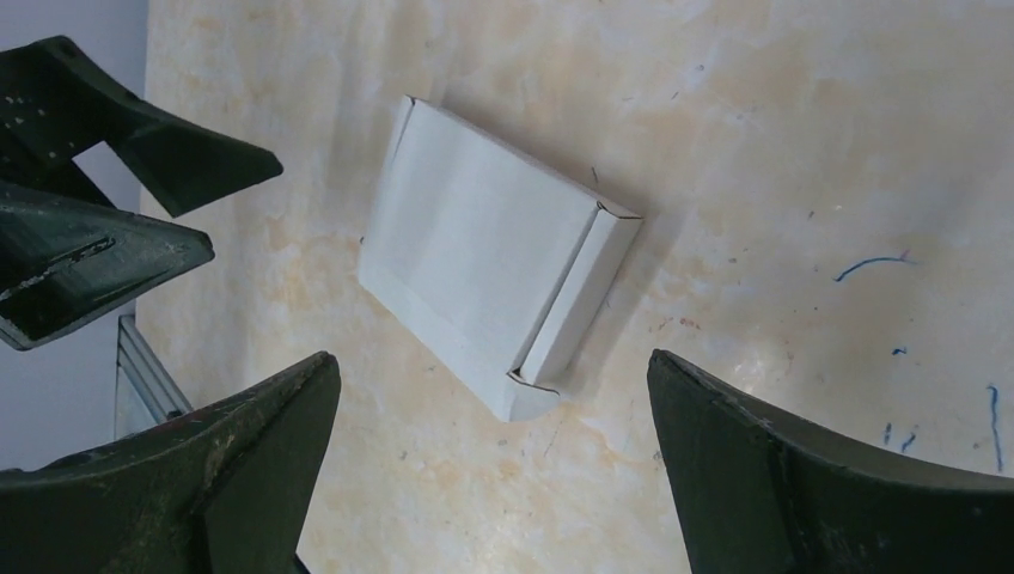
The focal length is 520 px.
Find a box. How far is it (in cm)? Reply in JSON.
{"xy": [494, 245], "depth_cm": 21.9}
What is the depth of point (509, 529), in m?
0.266
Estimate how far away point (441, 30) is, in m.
0.269
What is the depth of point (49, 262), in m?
0.202
